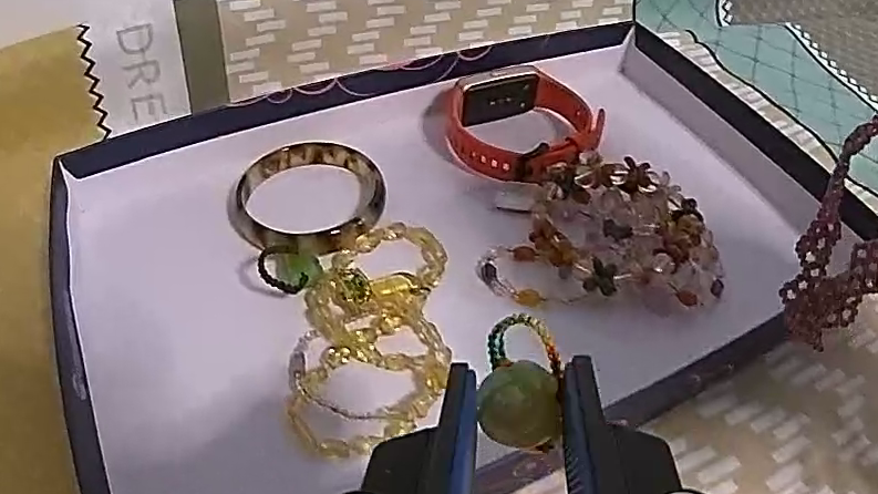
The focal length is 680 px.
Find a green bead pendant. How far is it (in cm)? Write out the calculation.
Position in the image: (520, 397)
Edge pixels: (519, 361), (519, 449)
Size in the image = 449 − 361 = 88 px
True size ≈ 1.7 cm
Depth = focal length × true size ÷ size in the image = 680 × 1.7 ÷ 88 = 13.1 cm
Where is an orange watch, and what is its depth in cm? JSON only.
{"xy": [508, 92], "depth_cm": 31.6}
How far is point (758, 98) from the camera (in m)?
0.37
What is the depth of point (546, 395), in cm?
12.3
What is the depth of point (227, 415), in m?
0.19
